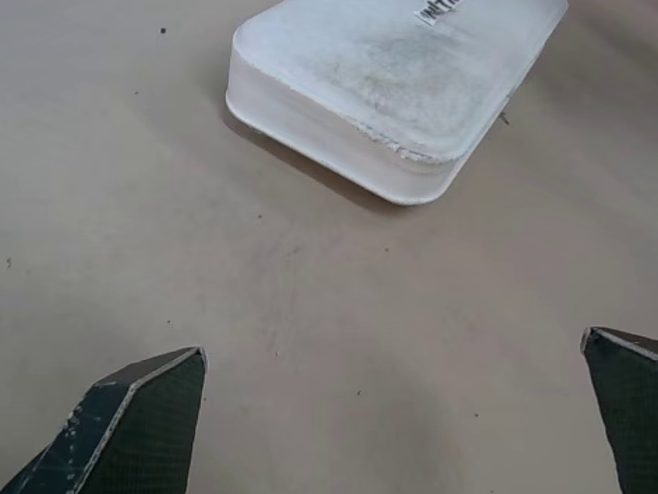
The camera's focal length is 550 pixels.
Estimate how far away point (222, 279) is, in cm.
15.0
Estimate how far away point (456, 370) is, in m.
0.155
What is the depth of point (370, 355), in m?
0.150
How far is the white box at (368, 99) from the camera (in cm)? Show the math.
Real span ≈ 9.6 cm
Opposite edges: (226, 99), (509, 99)
Span in the image = 509 − 226 = 283 px
Depth = focal length × real span ÷ span in the image = 550 × 9.6 ÷ 283 = 18.7 cm
